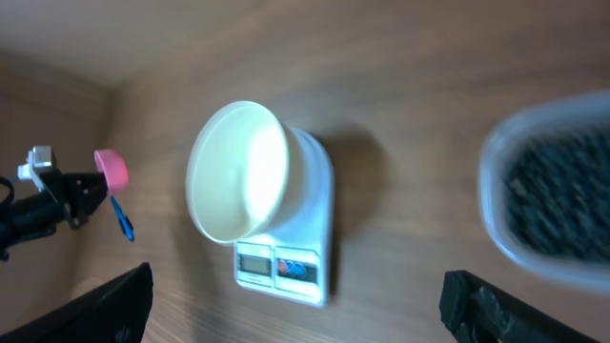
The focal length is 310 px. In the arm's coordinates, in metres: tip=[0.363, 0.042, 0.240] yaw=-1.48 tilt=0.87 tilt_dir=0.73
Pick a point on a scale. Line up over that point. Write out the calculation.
Scale: at (282, 256)
Where the gripper would land: (456, 256)
Offset right in the image ≈ -0.201 m
Offset up in the image ≈ -0.005 m
Image right, in the arm's axes = (cos(yaw), sin(yaw)) = (cos(-1.48), sin(-1.48)) = (0.091, -0.996)
Image up, in the arm's axes = (-sin(yaw), cos(yaw)) = (0.996, 0.091)
Move = offset right × image right + offset up × image up = -0.201 × (0.091, -0.996) + (-0.005) × (0.996, 0.091) = (-0.023, 0.200) m
Goal = tip + move = (0.363, 0.042) + (-0.023, 0.200) = (0.340, 0.242) m
Distance to move = √((-0.023)² + 0.200²) = 0.201 m
Already lined up (within 0.02 m)? 0.201 ≥ 0.02, so no
